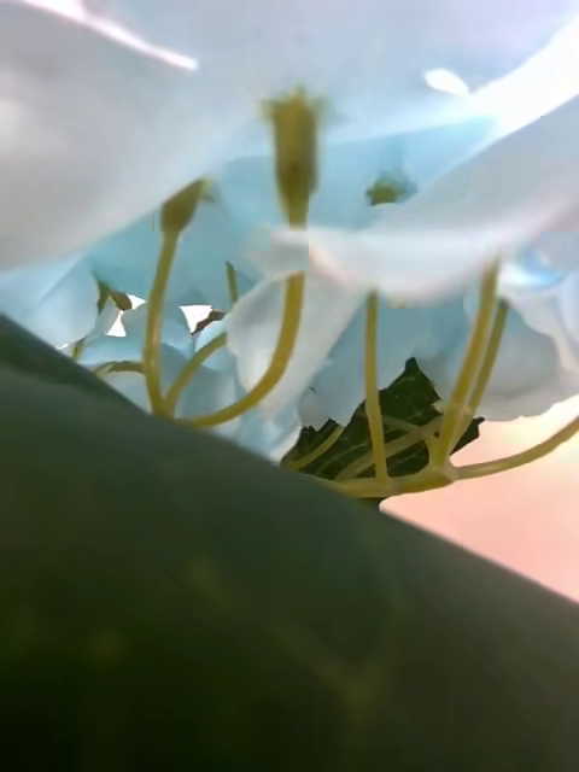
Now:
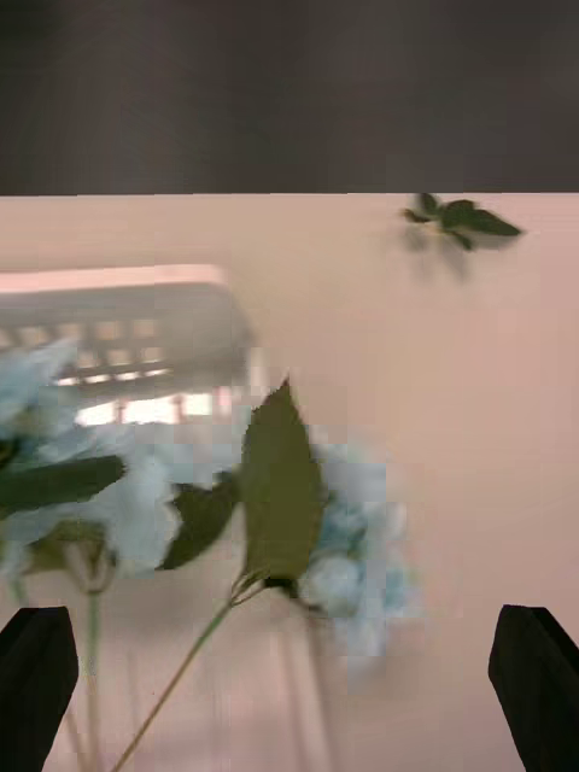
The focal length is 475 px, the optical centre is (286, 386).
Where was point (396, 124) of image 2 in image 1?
out of view
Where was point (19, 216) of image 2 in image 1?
out of view
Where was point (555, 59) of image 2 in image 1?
out of view
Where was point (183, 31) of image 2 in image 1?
out of view
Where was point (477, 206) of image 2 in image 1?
out of view
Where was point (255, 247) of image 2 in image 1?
out of view
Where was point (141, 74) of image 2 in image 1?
out of view
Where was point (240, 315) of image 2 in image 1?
out of view
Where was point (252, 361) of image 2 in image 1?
out of view
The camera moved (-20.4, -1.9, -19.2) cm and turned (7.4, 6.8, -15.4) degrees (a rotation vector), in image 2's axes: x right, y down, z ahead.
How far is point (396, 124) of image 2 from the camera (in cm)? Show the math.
Match in image 1: out of view, so can't triangulate
Depth ~ 163.9 cm
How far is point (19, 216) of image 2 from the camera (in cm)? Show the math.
Match in image 1: out of view, so can't triangulate
Depth ~ 43.8 cm
